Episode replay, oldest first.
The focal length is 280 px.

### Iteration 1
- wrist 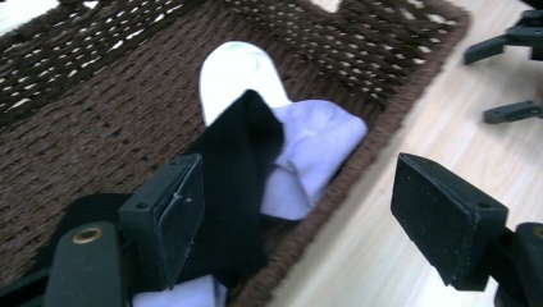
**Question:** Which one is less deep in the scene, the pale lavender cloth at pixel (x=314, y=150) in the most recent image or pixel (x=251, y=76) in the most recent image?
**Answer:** pale lavender cloth at pixel (x=314, y=150) in the most recent image

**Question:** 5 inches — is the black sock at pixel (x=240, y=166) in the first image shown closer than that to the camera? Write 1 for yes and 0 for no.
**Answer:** 0


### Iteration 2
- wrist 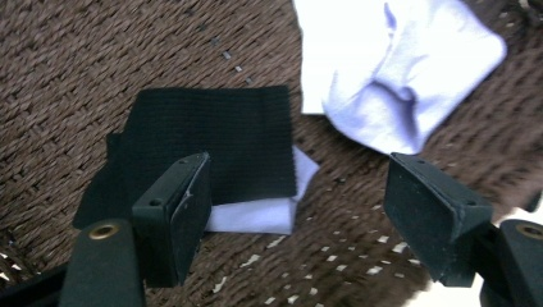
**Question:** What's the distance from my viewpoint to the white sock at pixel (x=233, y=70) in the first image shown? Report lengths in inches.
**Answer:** 10.8

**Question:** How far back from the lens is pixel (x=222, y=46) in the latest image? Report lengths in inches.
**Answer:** 7.5

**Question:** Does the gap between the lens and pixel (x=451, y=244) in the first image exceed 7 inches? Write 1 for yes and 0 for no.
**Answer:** 0

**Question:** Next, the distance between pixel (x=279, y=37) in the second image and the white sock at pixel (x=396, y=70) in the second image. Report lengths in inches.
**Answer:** 3.2

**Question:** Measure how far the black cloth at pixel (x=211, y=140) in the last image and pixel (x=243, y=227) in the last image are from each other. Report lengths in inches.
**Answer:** 2.4

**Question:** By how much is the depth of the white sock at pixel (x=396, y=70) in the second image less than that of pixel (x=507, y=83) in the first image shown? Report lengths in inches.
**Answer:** 6.4

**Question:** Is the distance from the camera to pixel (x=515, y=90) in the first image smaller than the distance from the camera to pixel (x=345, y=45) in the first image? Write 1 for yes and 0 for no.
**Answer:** 0

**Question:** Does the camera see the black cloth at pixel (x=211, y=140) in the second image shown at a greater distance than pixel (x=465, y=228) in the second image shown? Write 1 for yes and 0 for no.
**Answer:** 1

